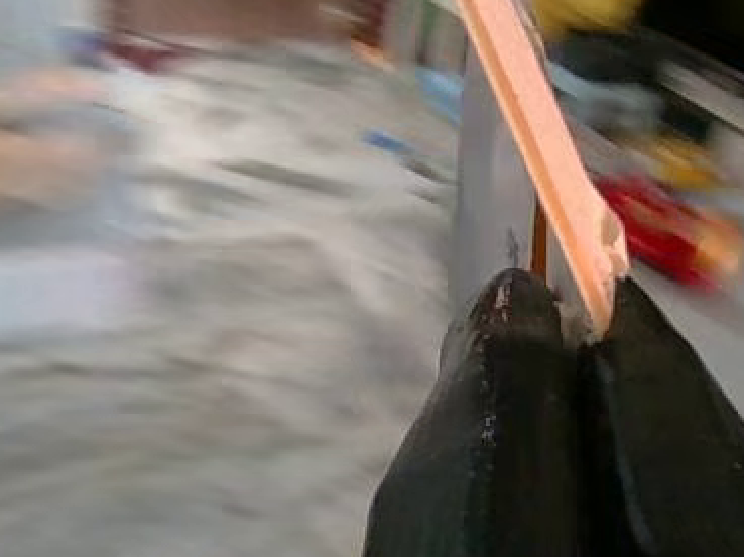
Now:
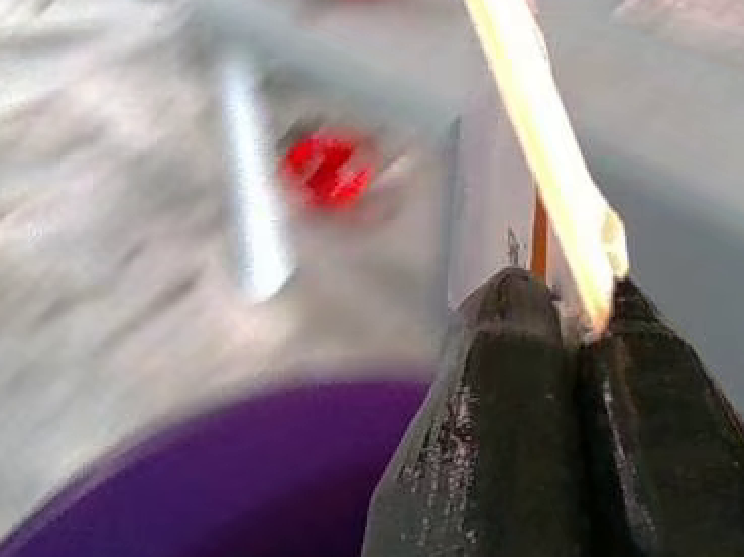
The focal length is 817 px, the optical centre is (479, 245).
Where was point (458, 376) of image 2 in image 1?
on the gripper
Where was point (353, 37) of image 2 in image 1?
hidden
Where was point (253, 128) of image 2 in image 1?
hidden
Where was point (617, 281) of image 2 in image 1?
on the gripper
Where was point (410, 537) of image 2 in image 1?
on the gripper
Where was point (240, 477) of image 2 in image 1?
out of view
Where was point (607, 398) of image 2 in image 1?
on the gripper
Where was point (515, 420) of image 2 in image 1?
on the gripper
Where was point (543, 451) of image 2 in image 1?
on the gripper
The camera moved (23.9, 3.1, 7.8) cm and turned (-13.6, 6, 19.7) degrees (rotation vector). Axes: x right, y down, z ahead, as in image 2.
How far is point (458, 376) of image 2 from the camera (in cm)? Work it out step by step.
Match in image 1: it moves with the camera, so can't triangulate
Depth ≈ 6.9 cm
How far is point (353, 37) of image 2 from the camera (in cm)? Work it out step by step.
Match in image 1: hidden, so can't triangulate
Depth ≈ 85.8 cm
